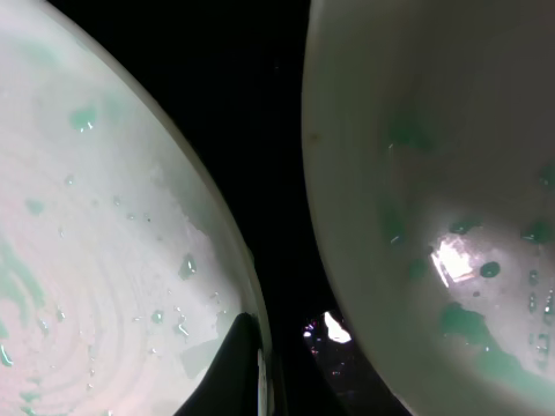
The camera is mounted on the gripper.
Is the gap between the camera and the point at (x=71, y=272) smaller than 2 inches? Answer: No.
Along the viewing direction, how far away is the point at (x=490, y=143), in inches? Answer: 2.7 inches.
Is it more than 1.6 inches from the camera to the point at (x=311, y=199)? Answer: Yes.
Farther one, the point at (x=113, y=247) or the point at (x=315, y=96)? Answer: The point at (x=113, y=247).
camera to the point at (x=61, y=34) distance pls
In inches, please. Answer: 3.3 inches.
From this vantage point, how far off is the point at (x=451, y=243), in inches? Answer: 3.0 inches.
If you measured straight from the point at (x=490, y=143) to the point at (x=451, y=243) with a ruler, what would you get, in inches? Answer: 0.8 inches.
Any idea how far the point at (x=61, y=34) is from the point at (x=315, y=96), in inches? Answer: 2.4 inches.
